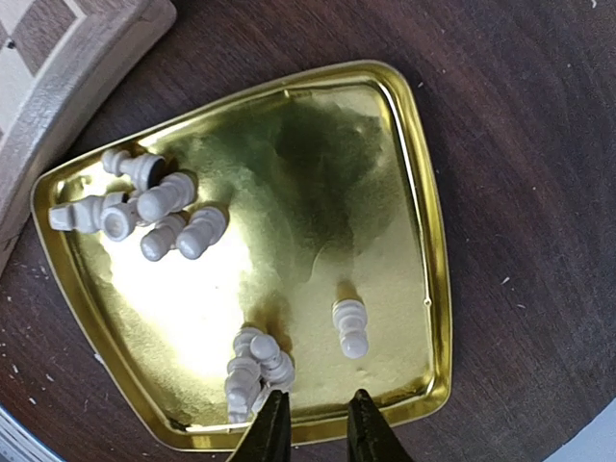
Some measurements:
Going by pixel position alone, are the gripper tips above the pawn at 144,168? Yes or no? No.
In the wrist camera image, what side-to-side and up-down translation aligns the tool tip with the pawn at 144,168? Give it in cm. 6.6 cm left; 6.3 cm up.
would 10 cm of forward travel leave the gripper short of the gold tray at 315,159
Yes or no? No.
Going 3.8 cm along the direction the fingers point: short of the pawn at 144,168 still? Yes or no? Yes.
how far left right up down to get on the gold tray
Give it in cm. 0.1 cm left; 6.1 cm up.
